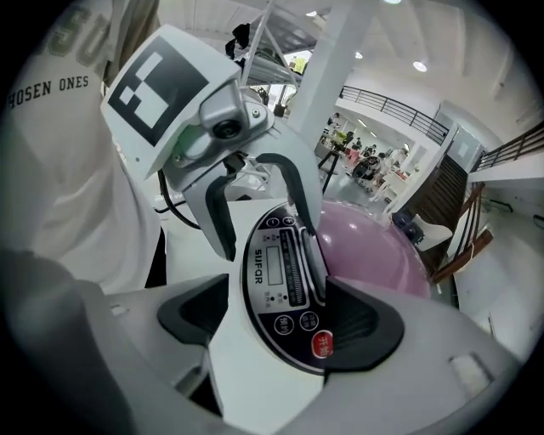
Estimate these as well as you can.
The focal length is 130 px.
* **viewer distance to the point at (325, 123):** 92.0 cm
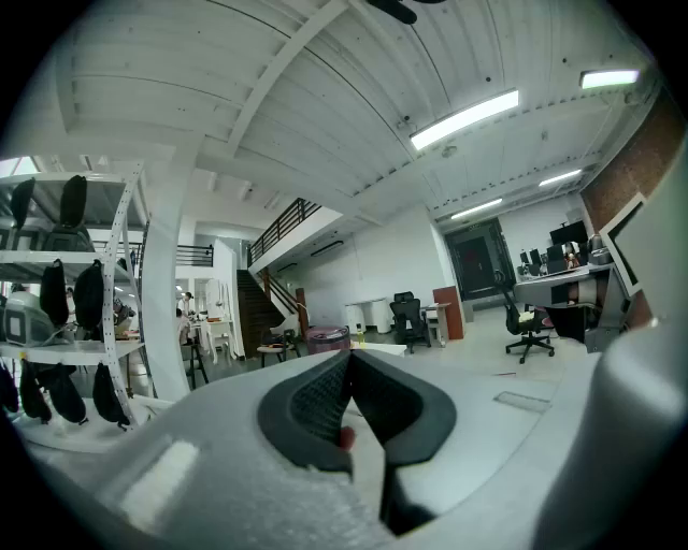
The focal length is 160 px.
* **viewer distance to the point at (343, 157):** 182.4 cm
